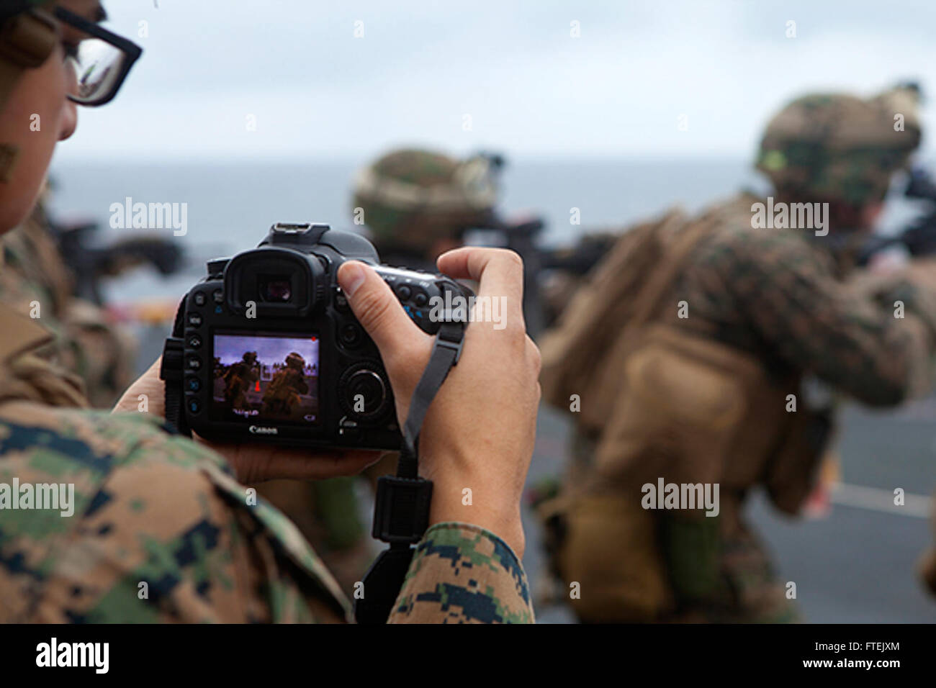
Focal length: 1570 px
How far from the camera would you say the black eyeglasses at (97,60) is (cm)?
88.5
